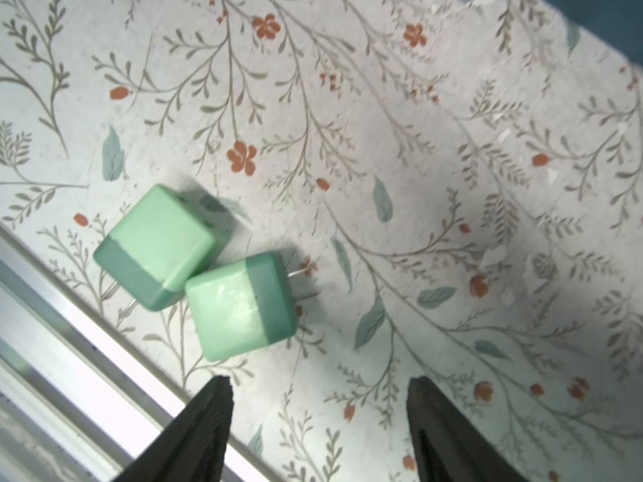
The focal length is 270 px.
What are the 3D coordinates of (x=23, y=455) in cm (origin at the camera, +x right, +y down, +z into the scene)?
(-16.0, 10.8, 14.8)

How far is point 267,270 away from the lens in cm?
12.9

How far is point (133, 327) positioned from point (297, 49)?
0.176m

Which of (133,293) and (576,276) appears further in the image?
(576,276)

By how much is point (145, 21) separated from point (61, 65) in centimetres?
5.3

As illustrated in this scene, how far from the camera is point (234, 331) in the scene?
128 mm

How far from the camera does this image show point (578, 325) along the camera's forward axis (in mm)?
159

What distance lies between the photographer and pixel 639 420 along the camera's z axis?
0.522 feet

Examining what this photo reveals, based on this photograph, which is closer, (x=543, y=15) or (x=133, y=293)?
(x=133, y=293)

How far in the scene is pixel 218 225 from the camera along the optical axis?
0.155m

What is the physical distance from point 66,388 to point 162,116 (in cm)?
15.2

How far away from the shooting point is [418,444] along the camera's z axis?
3.29 inches

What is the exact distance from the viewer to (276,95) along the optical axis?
157mm

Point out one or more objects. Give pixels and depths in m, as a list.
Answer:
- aluminium rail (53, 329): 0.152 m
- floral mat (450, 187): 0.159 m
- rail-side plug (157, 246): 0.128 m

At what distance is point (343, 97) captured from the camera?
15.8 cm

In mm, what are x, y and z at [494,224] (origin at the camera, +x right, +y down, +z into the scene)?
(103, -9, 159)

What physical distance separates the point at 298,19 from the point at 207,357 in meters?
0.180
